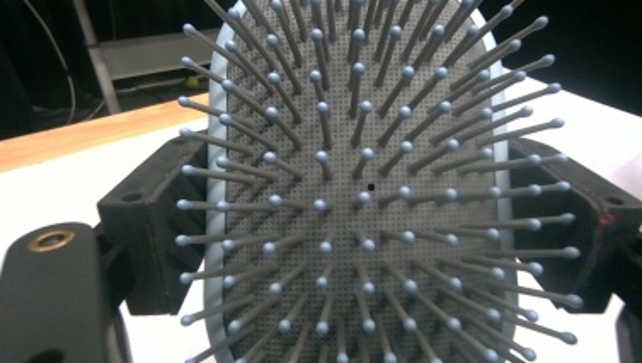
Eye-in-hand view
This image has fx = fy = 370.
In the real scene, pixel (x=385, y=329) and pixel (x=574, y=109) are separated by 0.51 m, point to point.
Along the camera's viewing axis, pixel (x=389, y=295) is 0.09 m out.
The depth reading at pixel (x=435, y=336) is 0.09 m.
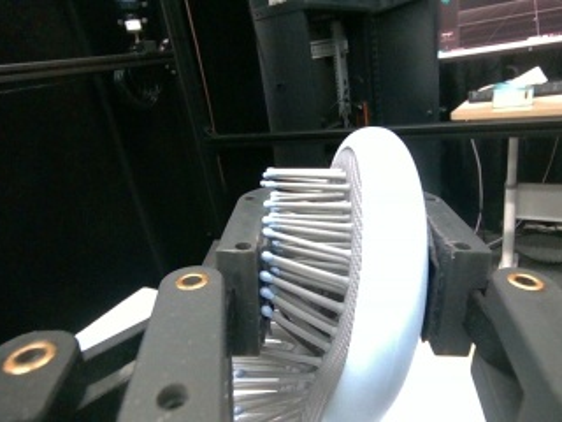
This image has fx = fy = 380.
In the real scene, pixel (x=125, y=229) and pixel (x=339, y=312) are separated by 1.38 m, point to point.
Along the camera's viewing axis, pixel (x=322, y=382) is 0.08 m out.
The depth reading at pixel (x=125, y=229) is 1.35 m.
